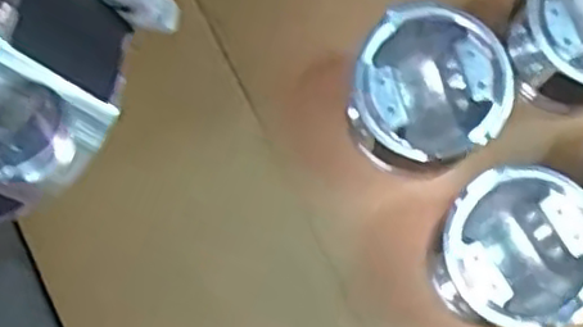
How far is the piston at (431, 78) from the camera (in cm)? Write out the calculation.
Edges: (428, 3), (428, 175)
Physical size: about 11.8 cm
Size in pixels = 175 - 3 = 172 px
Focal length: about 790 px
Depth = focal length * physical size / size in pixels = 790 * 11.8 / 172 = 54.2 cm
